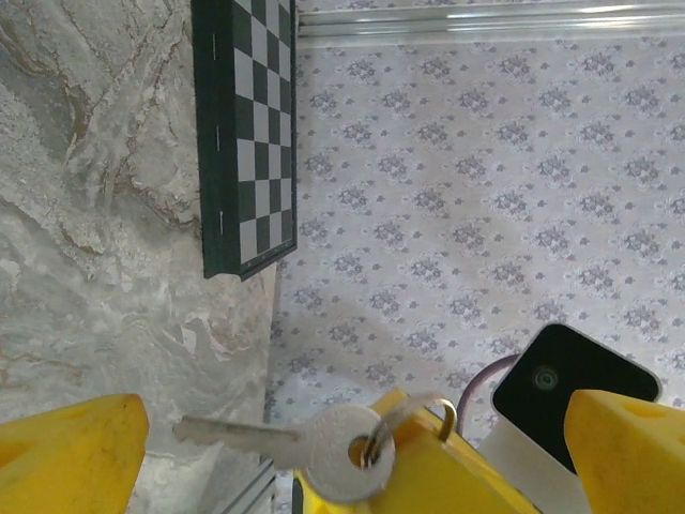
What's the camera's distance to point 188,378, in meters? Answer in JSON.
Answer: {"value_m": 0.405}
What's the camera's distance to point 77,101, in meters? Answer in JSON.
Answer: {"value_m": 0.262}
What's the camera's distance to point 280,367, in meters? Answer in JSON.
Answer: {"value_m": 0.661}
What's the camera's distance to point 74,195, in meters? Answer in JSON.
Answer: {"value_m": 0.264}
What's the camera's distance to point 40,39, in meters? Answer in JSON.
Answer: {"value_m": 0.234}
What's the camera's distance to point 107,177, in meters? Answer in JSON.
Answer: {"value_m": 0.290}
